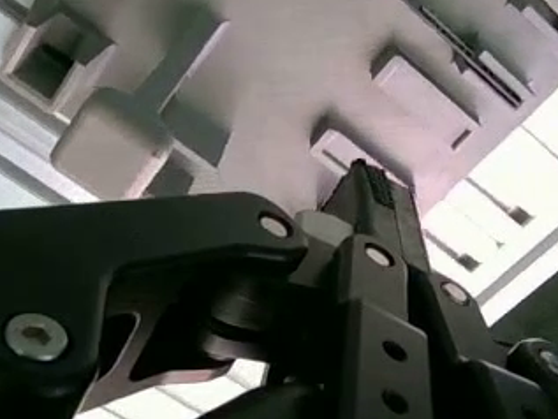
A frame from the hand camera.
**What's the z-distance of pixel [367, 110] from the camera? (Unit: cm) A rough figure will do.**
35 centimetres

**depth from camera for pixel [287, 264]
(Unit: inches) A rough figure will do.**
5 inches

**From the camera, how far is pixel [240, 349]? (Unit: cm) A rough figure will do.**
11 centimetres

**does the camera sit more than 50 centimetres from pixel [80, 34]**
No

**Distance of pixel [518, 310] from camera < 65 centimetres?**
No

